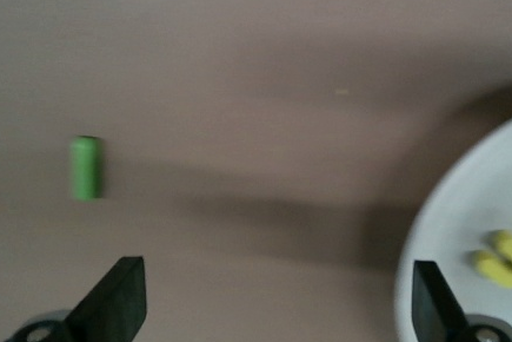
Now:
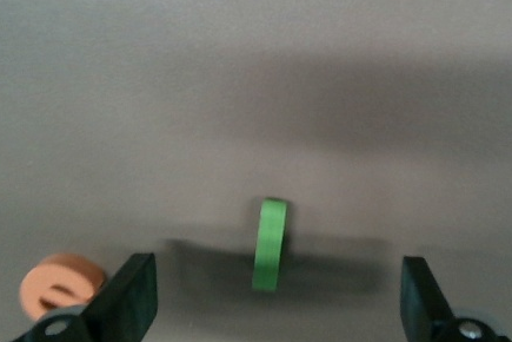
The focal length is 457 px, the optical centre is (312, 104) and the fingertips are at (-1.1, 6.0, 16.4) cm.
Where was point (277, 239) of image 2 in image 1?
[87, 164]
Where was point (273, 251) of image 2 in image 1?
[86, 172]
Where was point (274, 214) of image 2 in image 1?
[85, 146]
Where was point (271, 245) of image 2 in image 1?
[85, 168]
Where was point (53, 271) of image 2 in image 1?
out of view
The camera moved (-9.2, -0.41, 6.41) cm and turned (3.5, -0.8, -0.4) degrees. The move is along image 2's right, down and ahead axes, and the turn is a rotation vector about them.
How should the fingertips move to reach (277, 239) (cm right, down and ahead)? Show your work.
Match in image 1: (87, 164)
Lens distortion: small
With the camera's turn undone = (87, 164) rotated by (-3.5, 0.8, 0.4) degrees = (92, 191)
Disparity in x = 92 − 277 = -185 px
Pixels from centre = 92 − 312 = -220 px
Depth = (focal length × move right − pixels from centre × move ahead) ÷ disparity = (457 × (-9.2) − (-220) × 6.41) ÷ (-185) = (-4204.4 − (-1410.2)) ÷ (-185) = -2794.2 ÷ (-185) = 15.1 cm
Right of the camera = (x − centre x) × depth ÷ focal length = (277 − 312) × 15.1 ÷ 457 = -1.2 cm
Down from the camera = (y − centre y) × depth ÷ focal length = (239 − 104) × 15.1 ÷ 457 = 4.5 cm
Offset = (right, down, depth) − fingertips = (-1.2, 4.5, 15.1) − (-1.1, 6.0, 16.4) = (-0.1, -1.5, -1.3) cm
Between the fingers? maybe
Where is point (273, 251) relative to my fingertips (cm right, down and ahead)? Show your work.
Match in image 1: (86, 172)
Lens distortion: small
With the camera's turn undone = (86, 172) rotated by (-3.5, 0.8, 0.4) degrees = (91, 199)
Disparity in x = 91 − 273 = -182 px
Pixels from centre = 91 − 312 = -221 px
Depth = (focal length × move right − pixels from centre × move ahead) ÷ disparity = (457 × (-9.2) − (-221) × 6.41) ÷ (-182) = (-4204.4 − (-1416.61)) ÷ (-182) = -2787.79 ÷ (-182) = 15.3 cm
Right of the camera = (x − centre x) × depth ÷ focal length = (273 − 312) × 15.3 ÷ 457 = -1.3 cm
Down from the camera = (y − centre y) × depth ÷ focal length = (251 − 104) × 15.3 ÷ 457 = 4.9 cm
Offset = (right, down, depth) − fingertips = (-1.3, 4.9, 15.3) − (-1.1, 6.0, 16.4) = (-0.2, -1.1, -1.1) cm
Between the fingers? maybe
